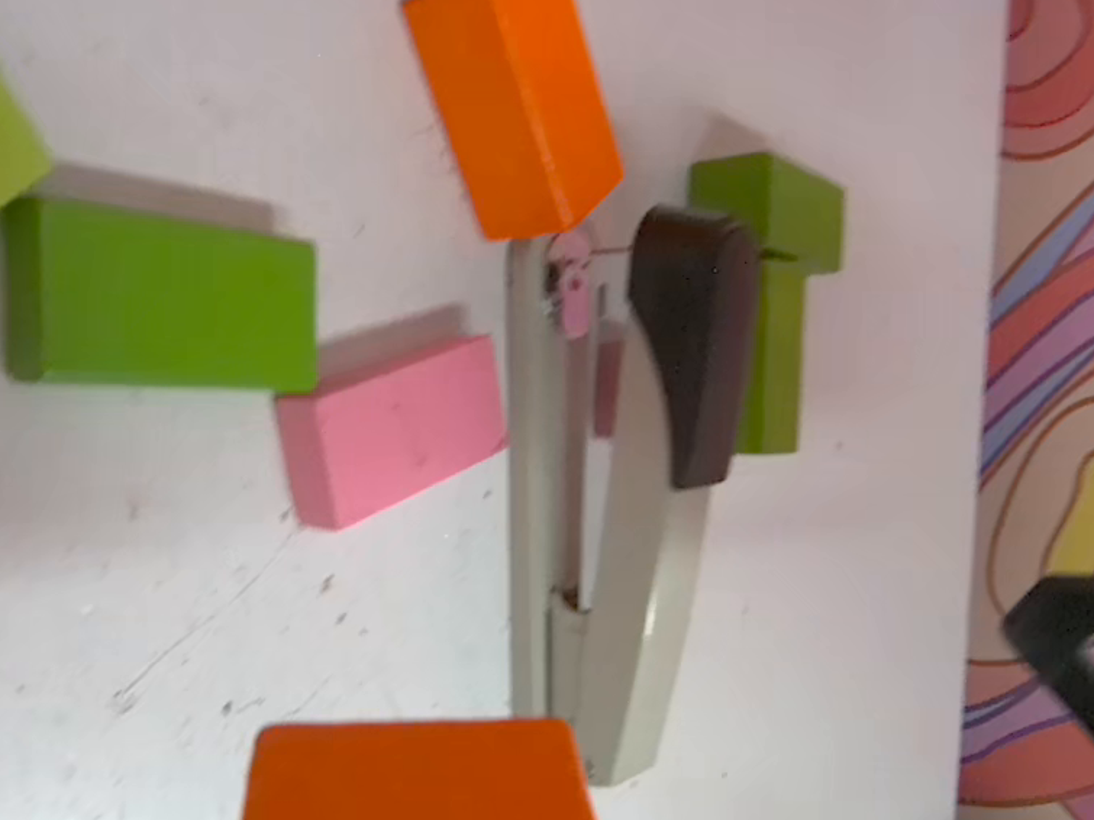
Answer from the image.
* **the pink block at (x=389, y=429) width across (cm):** 3
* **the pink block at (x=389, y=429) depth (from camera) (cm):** 22
